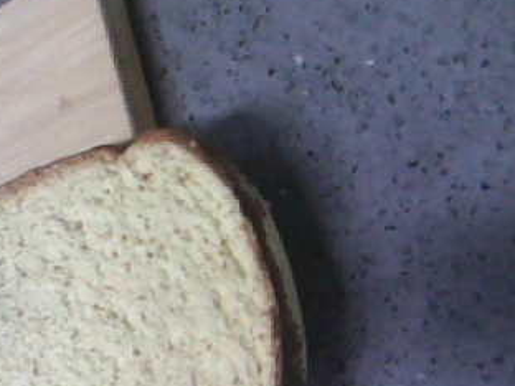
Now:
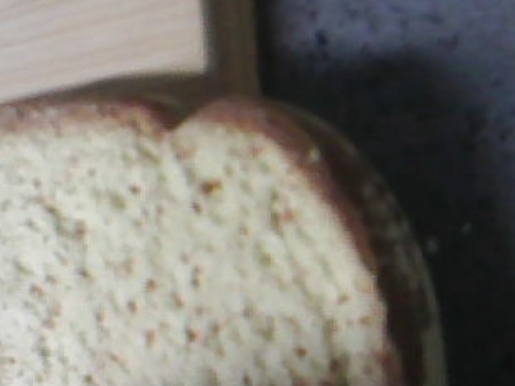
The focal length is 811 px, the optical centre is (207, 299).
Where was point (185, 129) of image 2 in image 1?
[129, 151]
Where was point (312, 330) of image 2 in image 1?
[209, 227]
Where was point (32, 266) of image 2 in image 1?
[53, 256]
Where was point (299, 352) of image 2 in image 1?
[205, 241]
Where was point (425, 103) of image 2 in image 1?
[249, 134]
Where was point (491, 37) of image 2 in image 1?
[272, 95]
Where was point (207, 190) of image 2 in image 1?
[145, 177]
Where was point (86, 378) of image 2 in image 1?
[94, 306]
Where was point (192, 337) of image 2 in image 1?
[151, 255]
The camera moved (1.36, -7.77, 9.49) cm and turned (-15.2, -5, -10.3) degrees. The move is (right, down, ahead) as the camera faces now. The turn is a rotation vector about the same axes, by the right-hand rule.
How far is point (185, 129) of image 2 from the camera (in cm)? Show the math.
In image 1: (129, 151)
Lens distortion: small
Corrected for the turn = (129, 151) rotated by (15.2, 5, 10.3) degrees = (247, -93)
Disparity in y = -93 - 129 = -222 px
Pixels from centre = -93 - 299 = -392 px
Depth = (focal length · move down - pixels from centre · move ahead) / disparity = (811 · (-7.77) - (-392) · 9.49) / (-222) = (-6301.47 - (-3720.08)) / (-222) = -2581.39 / (-222) = 11.6 cm
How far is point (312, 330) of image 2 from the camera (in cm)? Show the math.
In image 1: (209, 227)
Lens distortion: small
Corrected for the turn = (209, 227) rotated by (15.2, 5, 10.3) degrees = (316, 8)
Disparity in y = 8 - 330 = -322 px
Pixels from centre = 8 - 299 = -291 px
Depth = (focal length · move down - pixels from centre · move ahead) / disparity = (811 · (-7.77) - (-291) · 9.49) / (-322) = (-6301.47 - (-2761.59)) / (-322) = -3539.88 / (-322) = 11.0 cm
